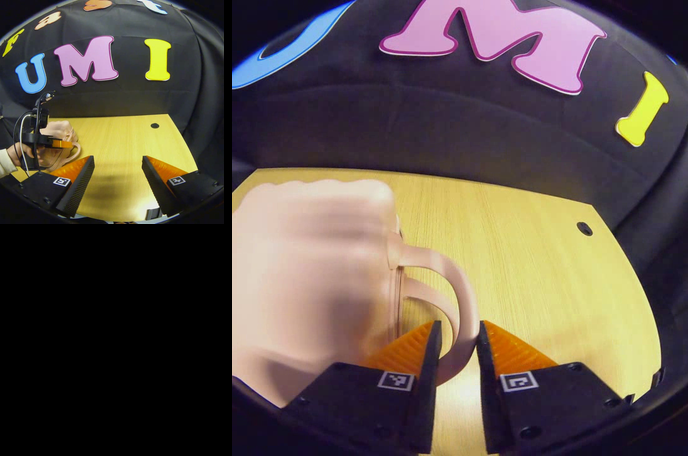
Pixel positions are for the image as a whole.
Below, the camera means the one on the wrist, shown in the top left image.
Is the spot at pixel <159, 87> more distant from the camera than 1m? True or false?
False

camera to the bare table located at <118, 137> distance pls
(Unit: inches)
The camera is 22in from the bare table located at <118, 137>.

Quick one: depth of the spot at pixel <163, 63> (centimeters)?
About 47cm from the camera.

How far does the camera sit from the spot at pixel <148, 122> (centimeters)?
I'd estimate 63cm.

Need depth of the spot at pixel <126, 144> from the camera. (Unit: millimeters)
It's roughly 486mm from the lens.

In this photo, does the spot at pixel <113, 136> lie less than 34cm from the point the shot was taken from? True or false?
False

